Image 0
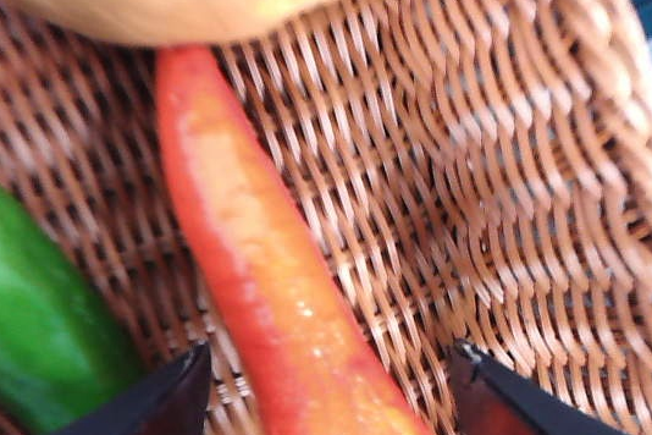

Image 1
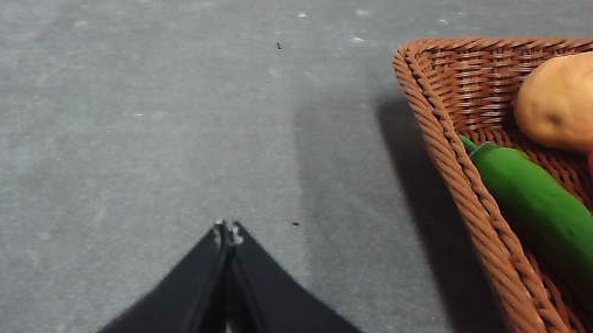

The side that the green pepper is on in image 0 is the left.
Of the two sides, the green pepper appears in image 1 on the right.
